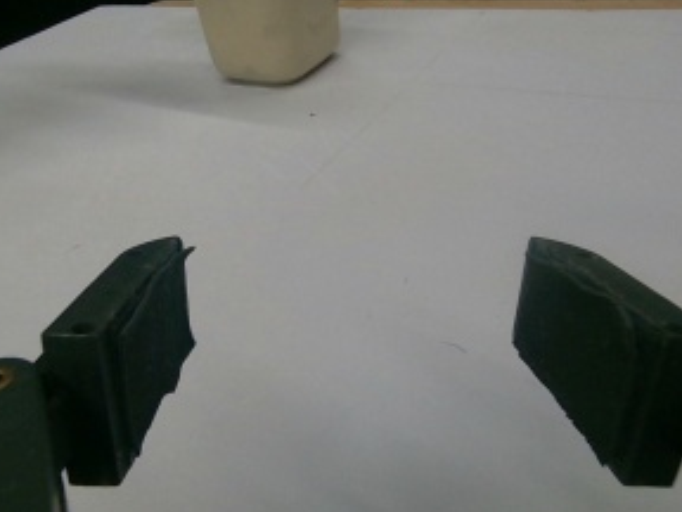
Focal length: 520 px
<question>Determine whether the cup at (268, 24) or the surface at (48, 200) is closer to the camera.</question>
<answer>the surface at (48, 200)</answer>
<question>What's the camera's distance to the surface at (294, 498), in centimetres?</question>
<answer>about 14.0 cm</answer>
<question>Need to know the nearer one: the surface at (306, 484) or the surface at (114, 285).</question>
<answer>the surface at (114, 285)</answer>
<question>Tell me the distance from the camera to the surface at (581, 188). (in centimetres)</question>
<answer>about 23.0 cm</answer>
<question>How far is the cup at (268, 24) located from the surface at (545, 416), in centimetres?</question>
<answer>about 28.6 cm</answer>
